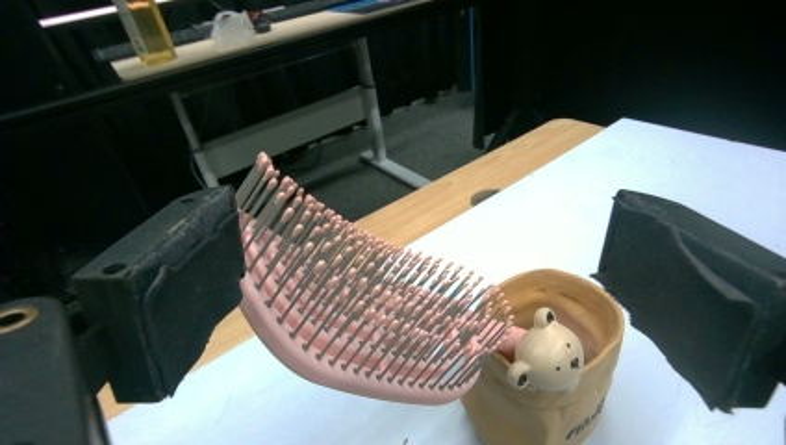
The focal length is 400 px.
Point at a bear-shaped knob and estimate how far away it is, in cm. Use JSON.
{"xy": [547, 356], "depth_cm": 16.1}
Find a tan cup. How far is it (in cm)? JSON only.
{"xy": [564, 408], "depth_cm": 18.6}
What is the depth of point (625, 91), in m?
1.15
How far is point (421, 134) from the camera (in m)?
2.13
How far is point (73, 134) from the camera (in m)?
1.20
